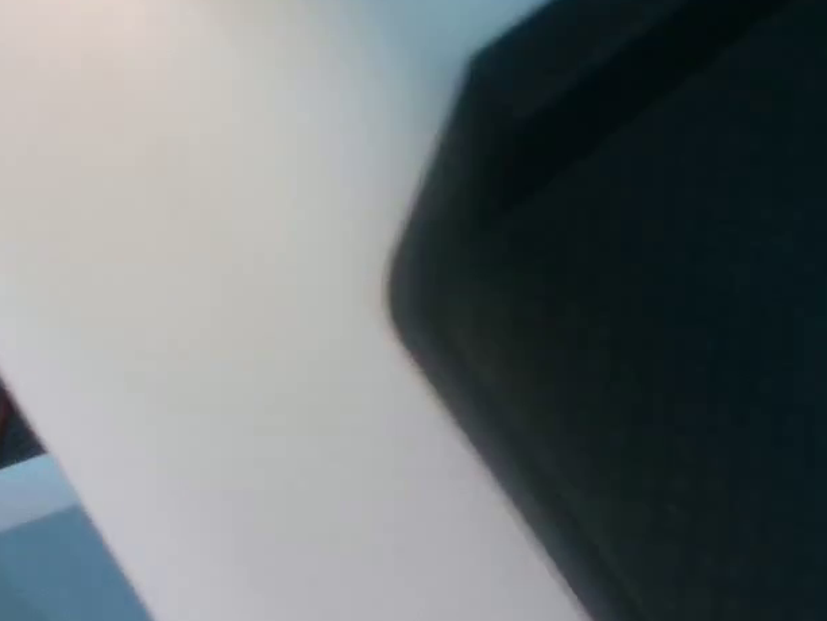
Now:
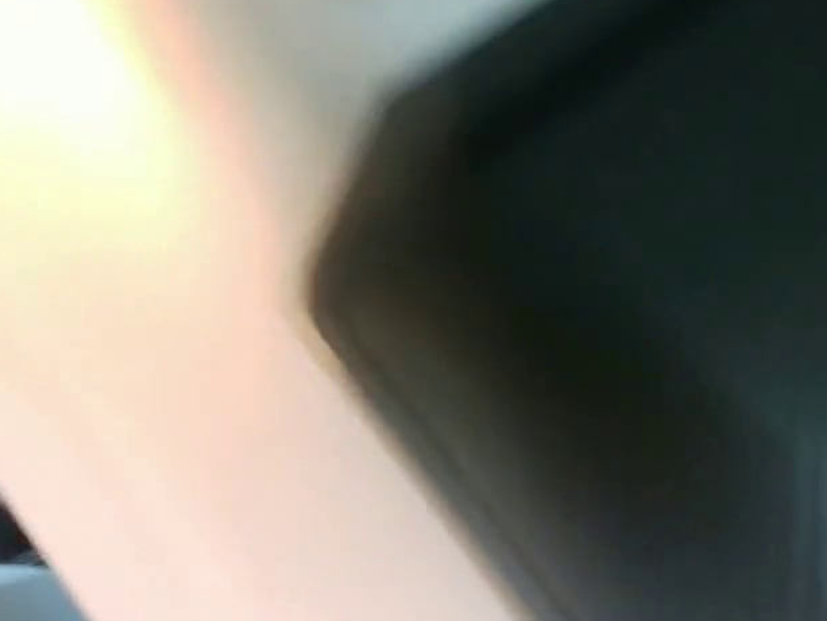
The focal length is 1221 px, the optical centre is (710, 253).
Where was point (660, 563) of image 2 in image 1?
[786, 606]
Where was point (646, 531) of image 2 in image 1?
[771, 566]
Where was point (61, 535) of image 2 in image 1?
[133, 540]
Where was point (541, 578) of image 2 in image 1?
[646, 616]
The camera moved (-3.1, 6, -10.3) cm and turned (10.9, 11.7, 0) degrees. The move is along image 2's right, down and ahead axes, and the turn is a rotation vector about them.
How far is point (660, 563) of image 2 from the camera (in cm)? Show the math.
Match in image 1: (786, 606)
Lens distortion: small
Corrected for the turn = (786, 606) rotated by (-10.9, -11.7, 0) degrees = (531, 881)
Parallax in y = 881 - 563 = 318 px
Pixels from centre = 881 - 253 = 628 px
Depth = (focal length × move down - pixels from centre × move ahead) / parallax = (1221 × 6 - 628 × (-10.3)) / 318 = (7326 - (-6468.4)) / 318 = 13794.4 / 318 = 43.4 cm
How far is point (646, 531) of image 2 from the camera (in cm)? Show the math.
Match in image 1: (771, 566)
Lens distortion: small
Corrected for the turn = (771, 566) rotated by (-10.9, -11.7, 0) degrees = (515, 836)
Parallax in y = 836 - 531 = 305 px
Pixels from centre = 836 - 253 = 583 px
Depth = (focal length × move down - pixels from centre × move ahead) / parallax = (1221 × 6 - 583 × (-10.3)) / 305 = (7326 - (-6004.9)) / 305 = 13330.9 / 305 = 43.7 cm
